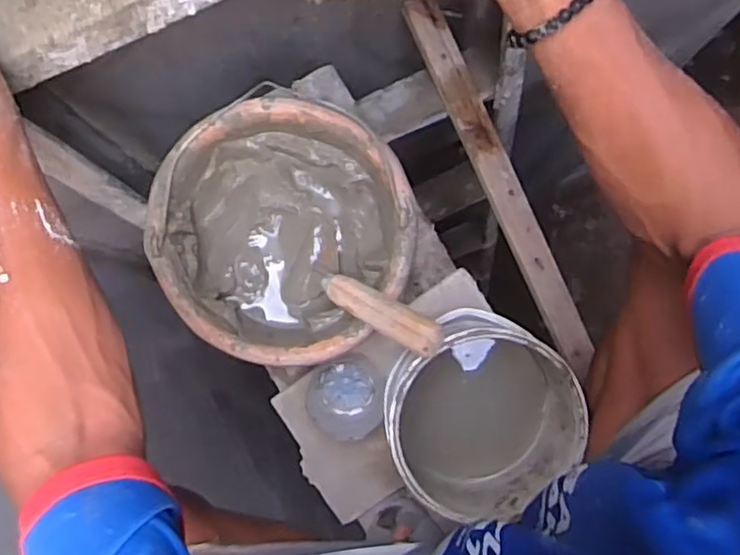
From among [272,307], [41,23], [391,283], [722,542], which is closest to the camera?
[722,542]

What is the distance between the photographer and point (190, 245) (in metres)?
0.689

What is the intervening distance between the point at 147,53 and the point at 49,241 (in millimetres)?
439

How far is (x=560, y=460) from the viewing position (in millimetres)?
664

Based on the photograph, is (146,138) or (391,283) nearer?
(391,283)

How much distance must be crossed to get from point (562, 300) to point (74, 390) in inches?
24.92

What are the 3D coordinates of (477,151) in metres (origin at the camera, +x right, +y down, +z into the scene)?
(0.138, -0.162, 0.852)

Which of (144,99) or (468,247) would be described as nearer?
(144,99)

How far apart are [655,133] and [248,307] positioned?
1.524 ft

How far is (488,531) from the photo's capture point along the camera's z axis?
1.289ft

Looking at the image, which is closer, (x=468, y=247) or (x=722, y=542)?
(x=722, y=542)

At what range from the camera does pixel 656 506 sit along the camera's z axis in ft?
0.897

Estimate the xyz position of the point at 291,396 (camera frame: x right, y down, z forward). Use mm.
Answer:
(-96, 146, 821)

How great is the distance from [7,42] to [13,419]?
0.275 metres

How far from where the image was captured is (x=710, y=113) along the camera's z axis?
389 mm

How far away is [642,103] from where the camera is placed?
388 mm

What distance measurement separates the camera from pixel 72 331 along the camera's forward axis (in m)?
0.415

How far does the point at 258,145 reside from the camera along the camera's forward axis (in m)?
0.685

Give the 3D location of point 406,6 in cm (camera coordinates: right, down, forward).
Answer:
(4.6, -34.0, 83.2)

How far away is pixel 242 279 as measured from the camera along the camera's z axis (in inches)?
28.45

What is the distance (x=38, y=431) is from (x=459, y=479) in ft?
1.526

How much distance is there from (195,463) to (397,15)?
0.934m

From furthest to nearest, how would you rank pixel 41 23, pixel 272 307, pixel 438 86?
pixel 438 86 > pixel 272 307 > pixel 41 23
